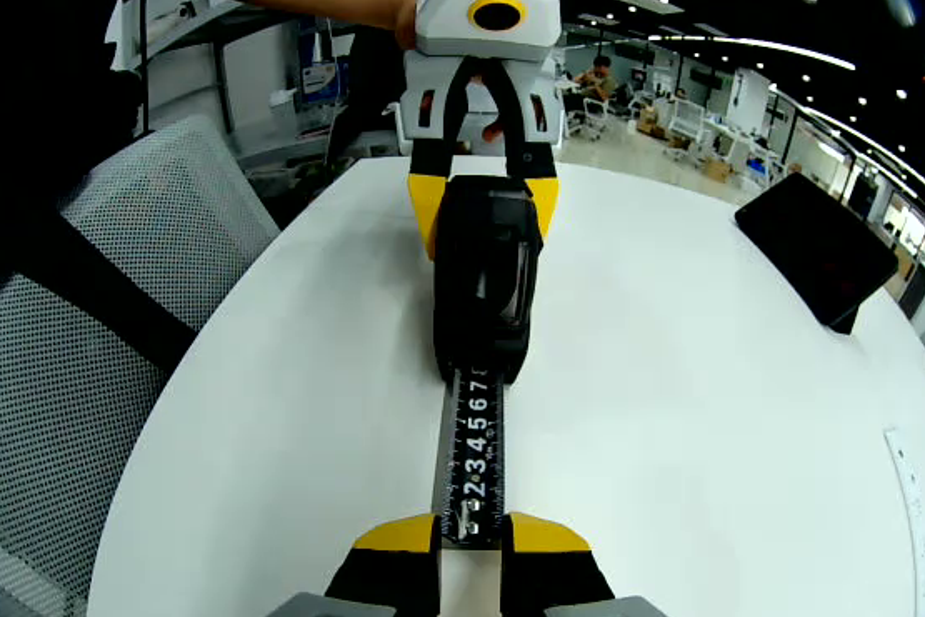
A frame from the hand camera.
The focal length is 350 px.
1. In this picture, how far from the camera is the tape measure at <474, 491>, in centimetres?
It's about 12.5 centimetres away.
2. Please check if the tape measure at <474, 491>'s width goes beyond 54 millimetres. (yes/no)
no
